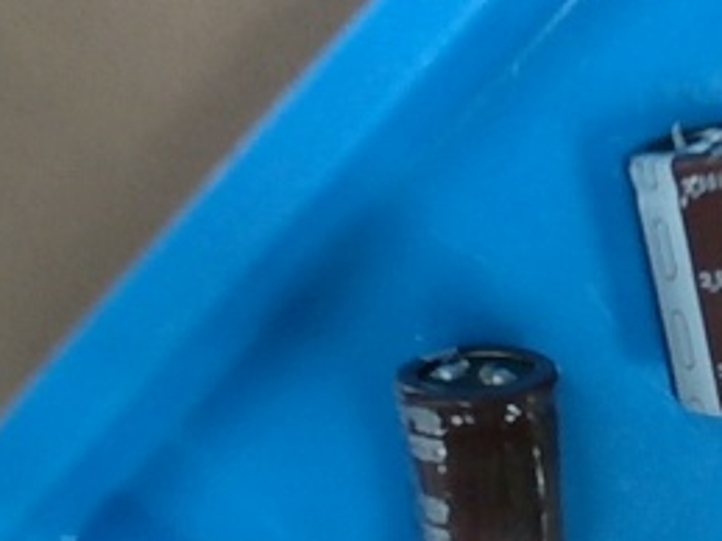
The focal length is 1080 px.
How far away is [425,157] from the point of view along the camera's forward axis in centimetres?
19.8

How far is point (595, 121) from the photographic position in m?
0.195

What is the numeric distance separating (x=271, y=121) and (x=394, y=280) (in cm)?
4.8

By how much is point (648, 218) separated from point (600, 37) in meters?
0.036

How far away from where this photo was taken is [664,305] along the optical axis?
180 mm

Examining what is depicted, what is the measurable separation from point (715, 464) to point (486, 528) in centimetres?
5.6

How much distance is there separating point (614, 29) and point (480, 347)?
64mm

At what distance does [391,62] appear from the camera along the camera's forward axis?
0.543ft

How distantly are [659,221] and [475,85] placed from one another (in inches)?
1.65

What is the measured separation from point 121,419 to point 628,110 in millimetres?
105

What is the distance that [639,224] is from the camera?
0.598ft

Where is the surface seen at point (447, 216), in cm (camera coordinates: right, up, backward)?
(1.6, 1.0, -20.1)

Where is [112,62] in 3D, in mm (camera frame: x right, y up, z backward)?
(-46, 39, -203)

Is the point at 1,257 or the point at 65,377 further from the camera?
the point at 1,257

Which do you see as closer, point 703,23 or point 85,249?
point 703,23

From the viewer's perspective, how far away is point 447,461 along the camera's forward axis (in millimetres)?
181

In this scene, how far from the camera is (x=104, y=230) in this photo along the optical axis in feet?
0.692

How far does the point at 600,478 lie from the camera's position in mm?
213

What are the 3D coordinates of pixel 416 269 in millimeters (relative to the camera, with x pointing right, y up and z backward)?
(11, 0, -204)

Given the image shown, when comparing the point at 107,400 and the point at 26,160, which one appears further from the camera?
the point at 26,160

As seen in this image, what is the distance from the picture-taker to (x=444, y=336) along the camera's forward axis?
0.680ft
